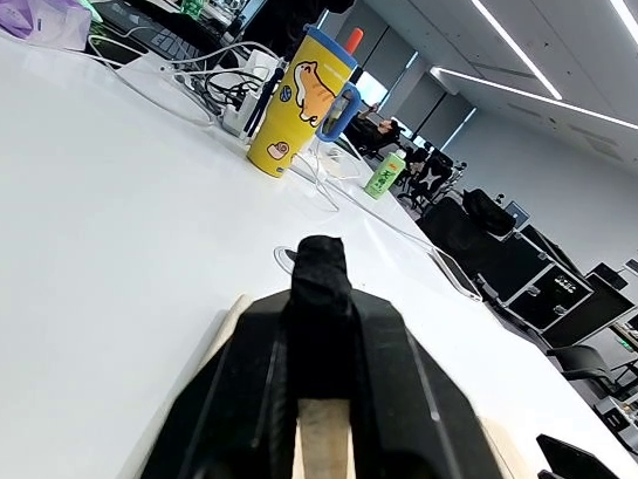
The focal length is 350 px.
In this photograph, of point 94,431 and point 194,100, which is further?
point 194,100

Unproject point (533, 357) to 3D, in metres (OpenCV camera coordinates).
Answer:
(0.410, 0.227, 0.664)

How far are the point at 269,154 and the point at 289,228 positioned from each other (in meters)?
0.183

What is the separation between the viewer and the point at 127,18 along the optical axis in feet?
2.799

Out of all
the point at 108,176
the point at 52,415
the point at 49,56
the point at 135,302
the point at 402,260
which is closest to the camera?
the point at 52,415

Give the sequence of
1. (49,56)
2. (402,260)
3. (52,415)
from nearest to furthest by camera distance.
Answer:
(52,415)
(49,56)
(402,260)

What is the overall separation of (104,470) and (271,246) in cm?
26.5

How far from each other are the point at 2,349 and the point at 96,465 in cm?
6.5

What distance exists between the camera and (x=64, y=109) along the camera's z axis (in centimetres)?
35.3

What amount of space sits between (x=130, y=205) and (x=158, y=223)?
0.025 meters

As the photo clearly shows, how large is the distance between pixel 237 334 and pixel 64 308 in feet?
0.514

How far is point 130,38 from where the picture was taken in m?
0.749

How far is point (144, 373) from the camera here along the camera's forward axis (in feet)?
0.572

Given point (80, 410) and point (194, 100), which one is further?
point (194, 100)

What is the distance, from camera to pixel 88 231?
23.6 cm

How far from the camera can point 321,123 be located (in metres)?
0.603

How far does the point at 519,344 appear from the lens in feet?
2.228

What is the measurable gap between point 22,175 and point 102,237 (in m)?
0.068

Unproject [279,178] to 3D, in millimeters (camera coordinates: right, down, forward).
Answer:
(-67, -101, 610)

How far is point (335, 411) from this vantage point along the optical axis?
0.245ft

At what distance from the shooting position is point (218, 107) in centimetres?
69.7

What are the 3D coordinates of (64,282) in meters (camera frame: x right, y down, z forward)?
(-0.139, 0.024, 0.192)
